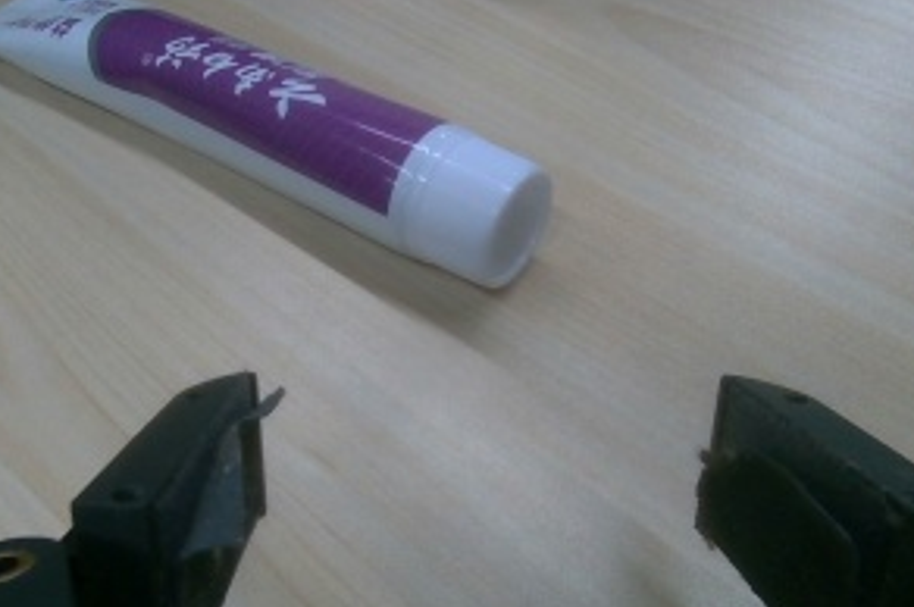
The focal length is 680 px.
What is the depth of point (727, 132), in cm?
17.6
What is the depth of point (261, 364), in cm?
15.0
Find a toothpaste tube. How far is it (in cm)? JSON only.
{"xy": [383, 167], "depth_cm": 13.7}
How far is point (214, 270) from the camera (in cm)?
16.5
